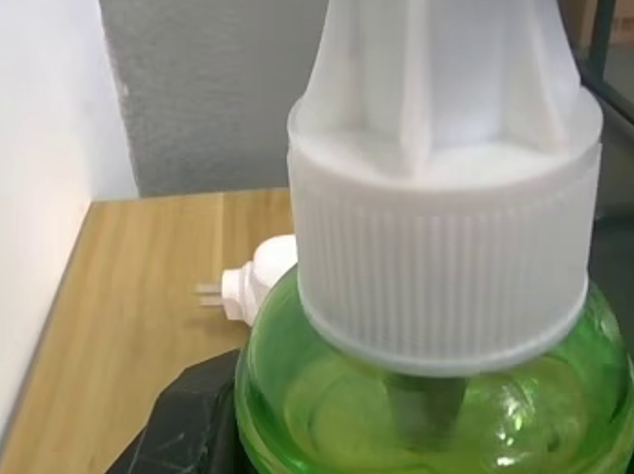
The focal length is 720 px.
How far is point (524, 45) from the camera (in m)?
0.056
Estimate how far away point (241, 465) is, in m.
0.073
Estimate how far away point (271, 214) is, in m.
0.501
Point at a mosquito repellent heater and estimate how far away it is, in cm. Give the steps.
Pixel: (256, 272)
Endpoints: (226, 314), (281, 235)
Apparent span = √((281 - 226)² + (314 - 235)²) = 96 px
Real span ≈ 5.1 cm
Depth = focal length × real span / apparent span = 720 × 5.1 / 96 = 38.2 cm
